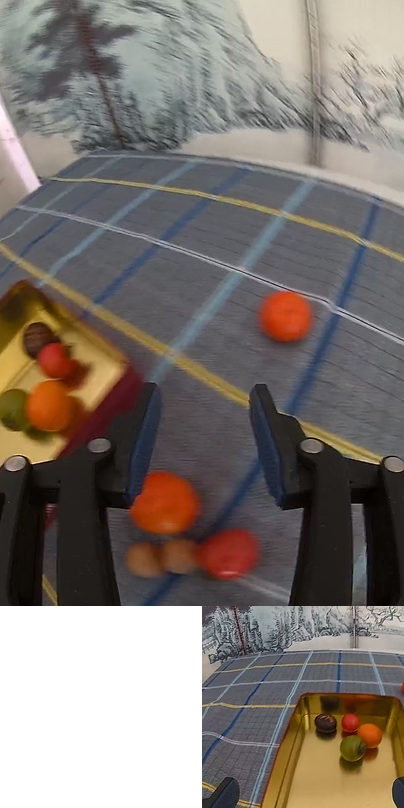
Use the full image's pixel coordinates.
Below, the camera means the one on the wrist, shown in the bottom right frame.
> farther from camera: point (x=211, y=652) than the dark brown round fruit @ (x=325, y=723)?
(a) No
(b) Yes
(b) Yes
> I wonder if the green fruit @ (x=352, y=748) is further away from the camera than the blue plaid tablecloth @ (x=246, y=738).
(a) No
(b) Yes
(a) No
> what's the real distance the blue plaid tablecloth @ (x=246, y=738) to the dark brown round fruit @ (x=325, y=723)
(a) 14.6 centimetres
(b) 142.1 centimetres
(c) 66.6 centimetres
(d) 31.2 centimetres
(a) 14.6 centimetres
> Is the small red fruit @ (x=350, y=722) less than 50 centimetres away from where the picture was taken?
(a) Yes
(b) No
(a) Yes
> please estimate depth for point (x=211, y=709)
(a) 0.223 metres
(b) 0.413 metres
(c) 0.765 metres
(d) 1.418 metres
(b) 0.413 metres
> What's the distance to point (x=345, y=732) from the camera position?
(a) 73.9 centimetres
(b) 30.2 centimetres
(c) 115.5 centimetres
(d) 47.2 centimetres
(b) 30.2 centimetres
